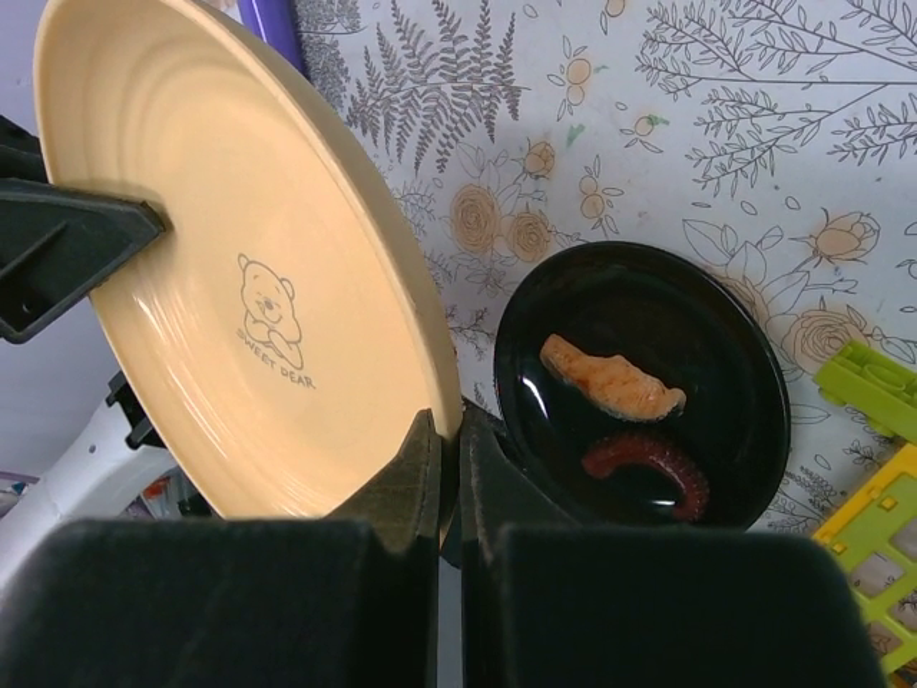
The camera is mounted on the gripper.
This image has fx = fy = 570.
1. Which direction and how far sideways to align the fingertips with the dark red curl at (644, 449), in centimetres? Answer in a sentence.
In the left-right direction, the dark red curl at (644, 449) is displaced from the claw by 8.6 cm to the right.
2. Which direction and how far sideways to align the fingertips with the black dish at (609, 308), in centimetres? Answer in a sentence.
In the left-right direction, the black dish at (609, 308) is displaced from the claw by 7.2 cm to the right.
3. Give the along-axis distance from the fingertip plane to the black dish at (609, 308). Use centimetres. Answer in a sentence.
Along the tool axis, the black dish at (609, 308) sits beyond the tool tip by 10.4 cm.
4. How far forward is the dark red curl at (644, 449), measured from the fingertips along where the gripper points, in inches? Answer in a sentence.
The along-axis distance from the fingertips to the dark red curl at (644, 449) works out to 1.9 in.
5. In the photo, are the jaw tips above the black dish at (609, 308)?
No.
